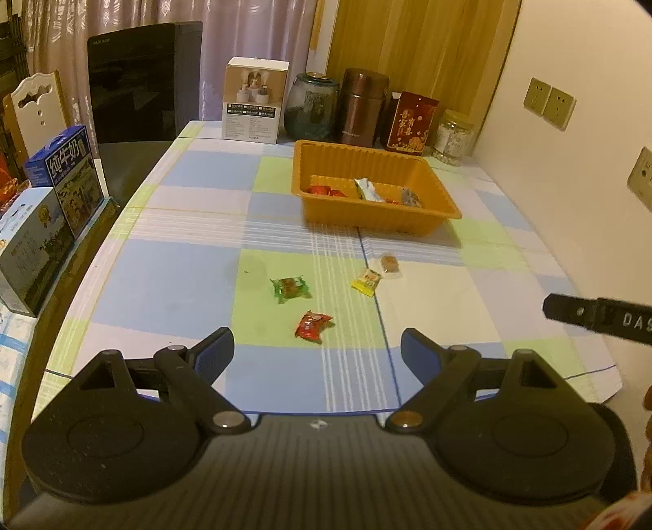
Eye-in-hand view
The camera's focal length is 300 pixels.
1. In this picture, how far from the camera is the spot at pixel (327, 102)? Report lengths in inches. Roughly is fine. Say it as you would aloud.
Twenty-five inches
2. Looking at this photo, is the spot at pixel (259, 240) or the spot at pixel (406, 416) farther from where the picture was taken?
The spot at pixel (259, 240)
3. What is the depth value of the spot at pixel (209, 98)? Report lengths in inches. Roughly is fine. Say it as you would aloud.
Fifty-five inches
